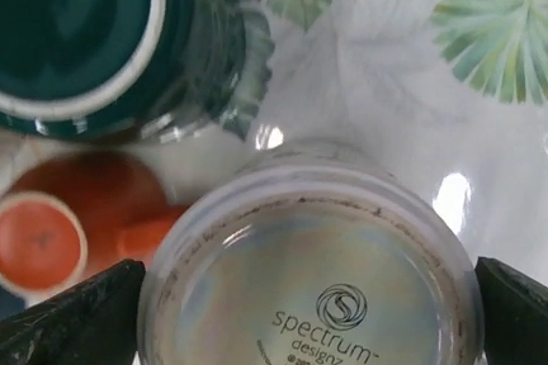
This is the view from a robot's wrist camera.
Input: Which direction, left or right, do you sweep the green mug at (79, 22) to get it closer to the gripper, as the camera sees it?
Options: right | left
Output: right
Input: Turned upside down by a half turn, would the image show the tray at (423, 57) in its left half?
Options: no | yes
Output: yes
